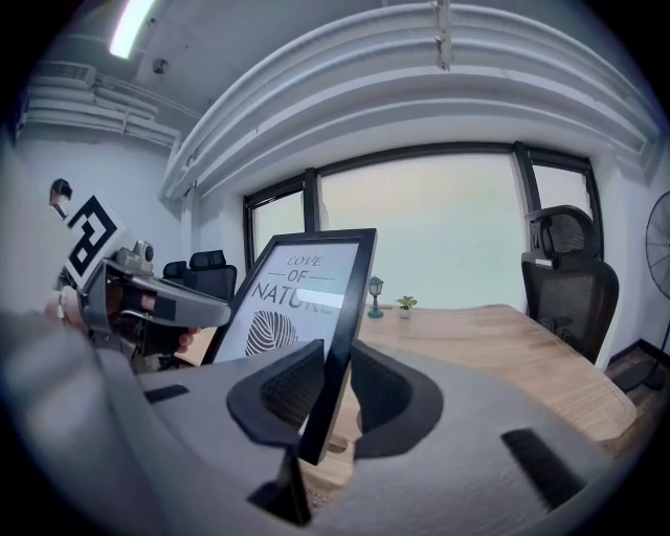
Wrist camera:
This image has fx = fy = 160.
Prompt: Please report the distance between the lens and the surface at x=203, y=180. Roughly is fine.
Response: The depth is 141 centimeters.

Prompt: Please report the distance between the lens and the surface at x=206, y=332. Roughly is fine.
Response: The depth is 55 centimeters.

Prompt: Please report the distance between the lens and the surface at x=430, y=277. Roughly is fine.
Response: The depth is 100 centimeters.

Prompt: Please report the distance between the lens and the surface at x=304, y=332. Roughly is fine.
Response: The depth is 12 centimeters.

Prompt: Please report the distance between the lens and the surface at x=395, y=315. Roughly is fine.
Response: The depth is 68 centimeters.

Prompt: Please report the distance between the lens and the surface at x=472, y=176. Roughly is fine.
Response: The depth is 81 centimeters.

